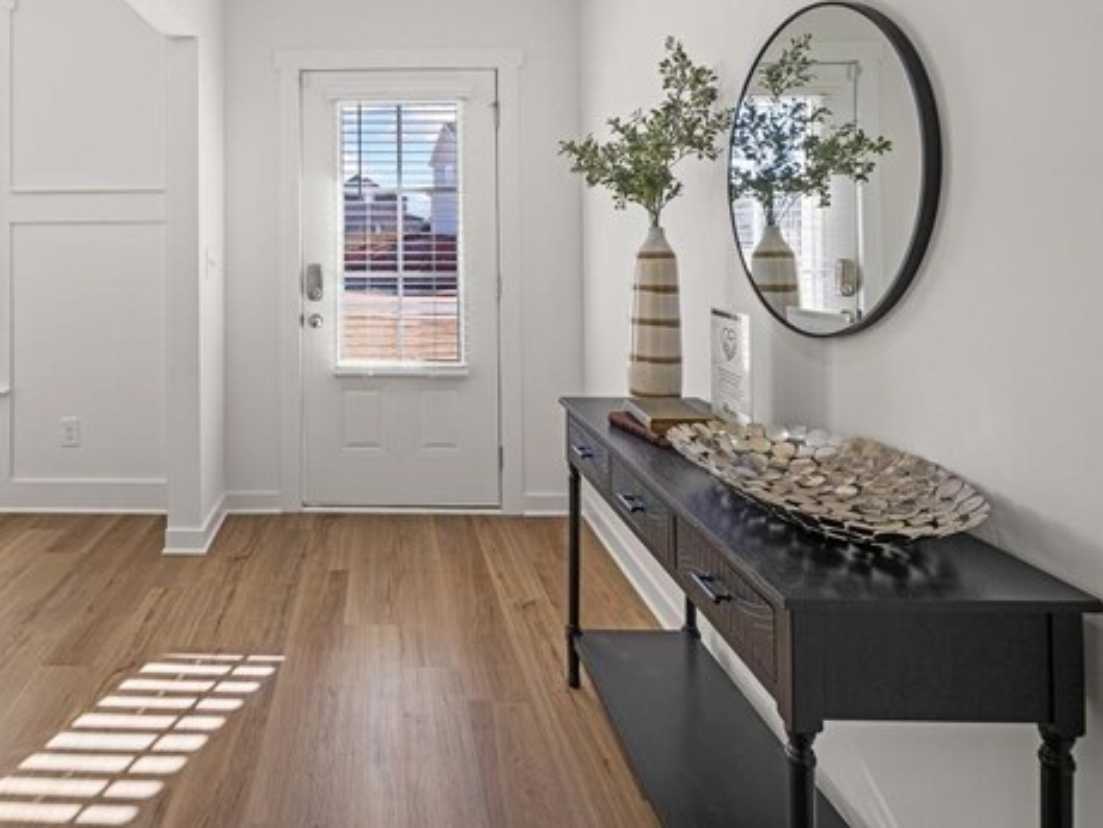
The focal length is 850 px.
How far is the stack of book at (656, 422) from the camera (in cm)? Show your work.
Edges: (608, 419), (715, 417)
Real size ≈ 25.5 cm
Apparent size = √((715 - 608)² + (419 - 417)²) = 107 px
Depth = focal length · real size / apparent size = 850 · 25.5 / 107 = 202.6 cm
